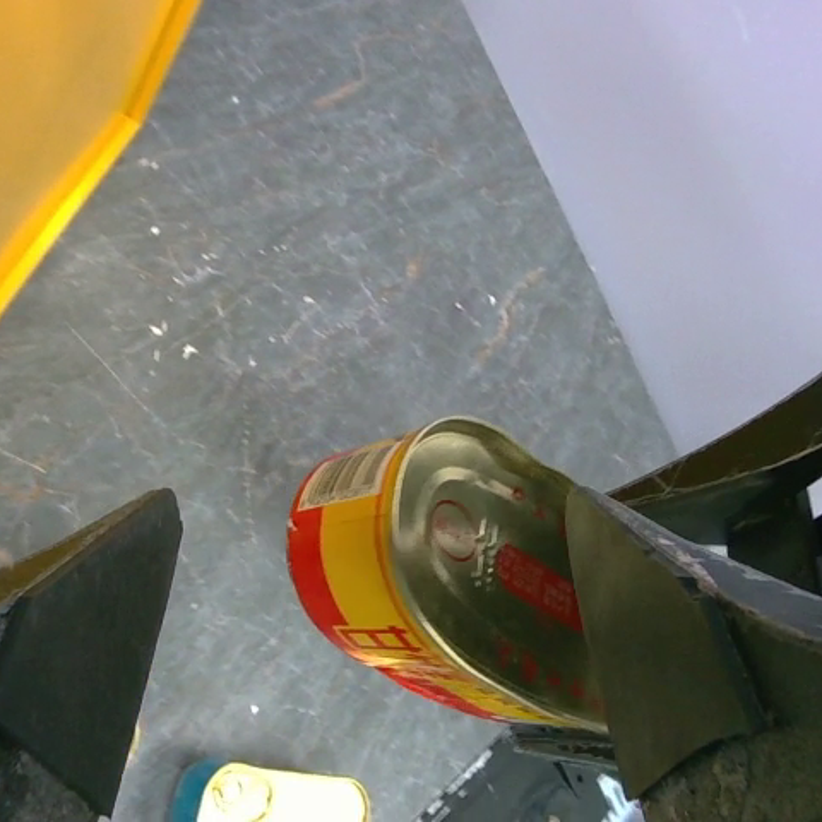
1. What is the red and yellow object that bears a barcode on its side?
It is a metal food tin with a printed label.
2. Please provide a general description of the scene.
A red and yellow tin lies on a worn grey surface between two dark gripper fingers, one of which overlaps it in view. An orange-yellow object occupies the upper left corner, and a plain pale surface fills the upper right. Part of a smaller container with a pale gold, pull-tab lid is visible at the bottom edge.
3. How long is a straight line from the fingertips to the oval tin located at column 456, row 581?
3.9 cm.
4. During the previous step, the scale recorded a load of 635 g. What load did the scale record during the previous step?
The scale recorded a load of 635 g.
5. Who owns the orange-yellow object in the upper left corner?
The photo does not show who owns the orange-yellow object, so I cannot tell.
